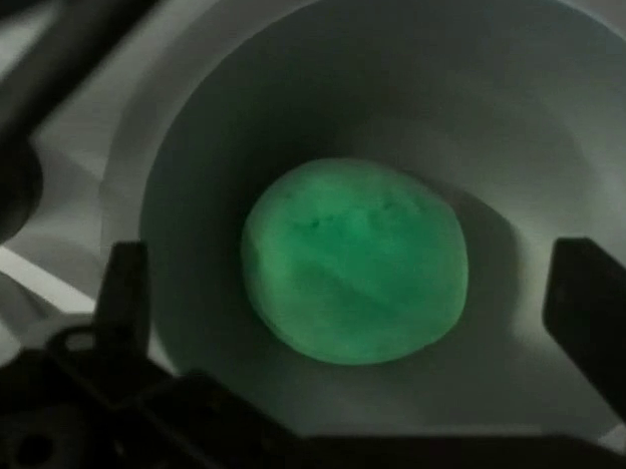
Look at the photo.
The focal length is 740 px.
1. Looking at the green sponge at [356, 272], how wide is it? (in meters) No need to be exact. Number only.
0.06
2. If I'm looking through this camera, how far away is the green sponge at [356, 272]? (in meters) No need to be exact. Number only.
0.19
